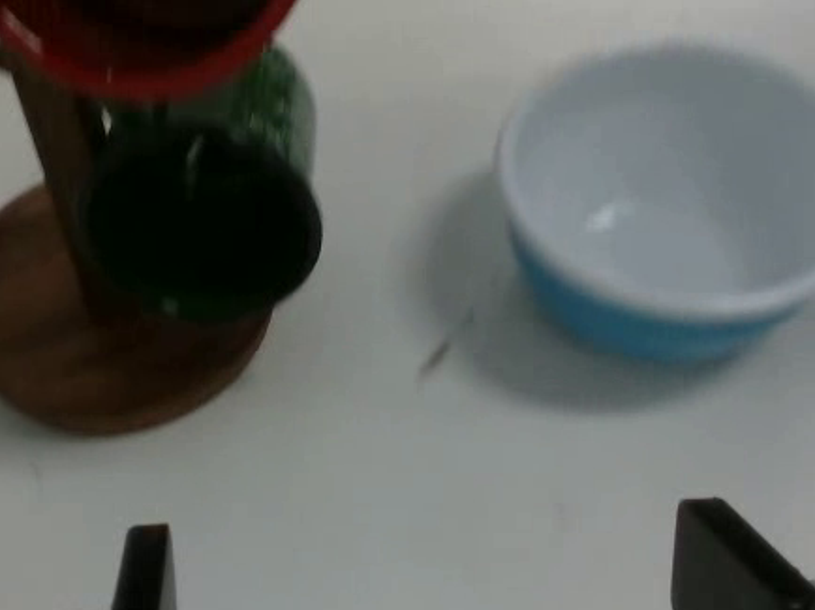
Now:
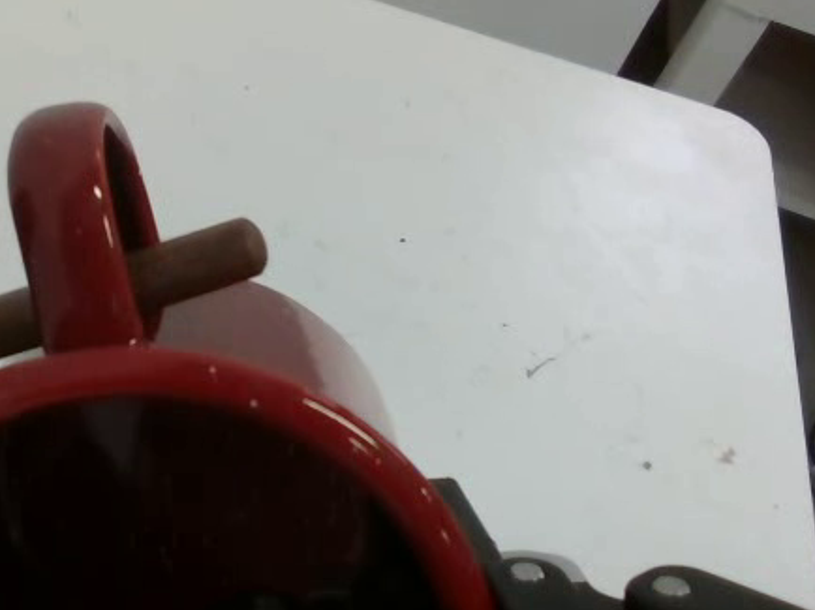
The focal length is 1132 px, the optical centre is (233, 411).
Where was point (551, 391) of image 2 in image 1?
out of view
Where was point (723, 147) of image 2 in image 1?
out of view
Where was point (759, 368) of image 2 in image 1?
out of view
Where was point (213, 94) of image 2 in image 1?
out of view
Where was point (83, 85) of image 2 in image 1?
out of view
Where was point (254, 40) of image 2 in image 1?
out of view
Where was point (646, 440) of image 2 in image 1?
out of view
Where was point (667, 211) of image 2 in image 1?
out of view
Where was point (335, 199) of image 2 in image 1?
out of view
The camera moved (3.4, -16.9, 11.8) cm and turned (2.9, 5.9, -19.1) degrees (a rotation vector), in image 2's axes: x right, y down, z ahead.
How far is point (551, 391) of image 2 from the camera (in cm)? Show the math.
In image 1: out of view, so can't triangulate
Depth ≈ 56.2 cm
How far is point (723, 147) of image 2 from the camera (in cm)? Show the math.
In image 1: out of view, so can't triangulate
Depth ≈ 71.2 cm
